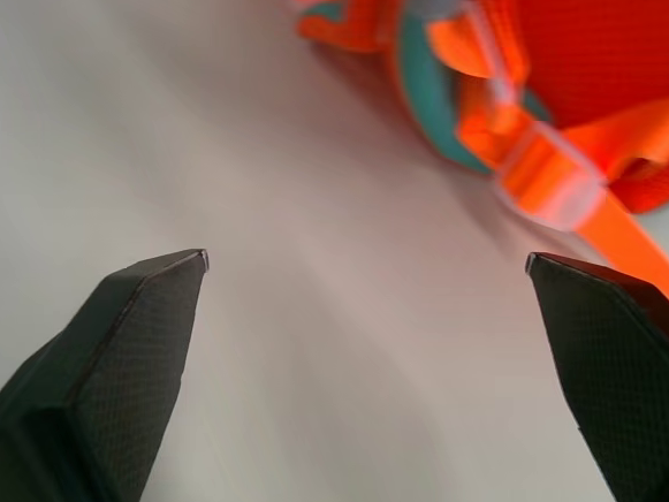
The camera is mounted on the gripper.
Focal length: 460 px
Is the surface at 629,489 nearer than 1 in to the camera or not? No
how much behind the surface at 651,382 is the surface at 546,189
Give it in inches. 3.6 in
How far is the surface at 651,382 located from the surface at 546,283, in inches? 1.4 in
